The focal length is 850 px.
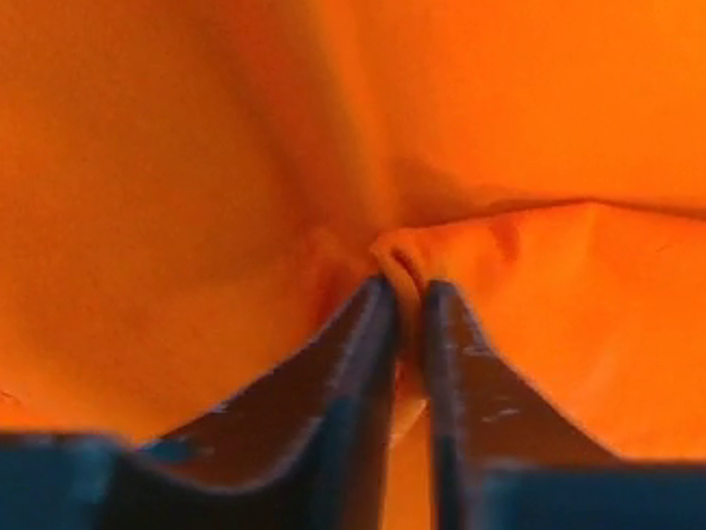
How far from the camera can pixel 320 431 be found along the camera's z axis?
8.4 cm

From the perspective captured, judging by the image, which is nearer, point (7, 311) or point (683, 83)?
point (7, 311)

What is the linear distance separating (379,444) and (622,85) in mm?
93

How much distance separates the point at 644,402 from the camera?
0.21 meters

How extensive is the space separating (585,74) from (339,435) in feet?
0.36

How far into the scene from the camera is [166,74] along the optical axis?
0.14 metres

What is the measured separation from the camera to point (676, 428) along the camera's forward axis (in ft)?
0.69

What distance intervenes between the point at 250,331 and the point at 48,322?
3.7cm

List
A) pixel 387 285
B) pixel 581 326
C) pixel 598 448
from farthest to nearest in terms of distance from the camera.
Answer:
pixel 581 326 → pixel 387 285 → pixel 598 448

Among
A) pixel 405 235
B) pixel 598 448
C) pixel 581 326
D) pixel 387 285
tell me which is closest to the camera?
pixel 598 448

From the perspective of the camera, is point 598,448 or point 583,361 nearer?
point 598,448

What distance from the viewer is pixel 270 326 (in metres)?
0.17

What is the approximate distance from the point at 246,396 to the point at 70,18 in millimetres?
73

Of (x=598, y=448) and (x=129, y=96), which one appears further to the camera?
(x=129, y=96)

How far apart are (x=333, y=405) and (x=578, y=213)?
0.11 m

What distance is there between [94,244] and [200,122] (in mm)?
28

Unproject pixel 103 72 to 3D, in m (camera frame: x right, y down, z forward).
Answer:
(-0.040, -0.031, 0.140)

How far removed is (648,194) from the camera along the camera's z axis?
0.19 metres

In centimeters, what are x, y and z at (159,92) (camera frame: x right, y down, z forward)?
(-3.2, -2.9, 14.5)

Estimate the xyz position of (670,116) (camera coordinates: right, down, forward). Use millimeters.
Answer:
(69, -32, 177)

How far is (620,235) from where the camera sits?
0.609 ft

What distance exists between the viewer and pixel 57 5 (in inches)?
5.24

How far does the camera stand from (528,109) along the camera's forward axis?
0.17 metres
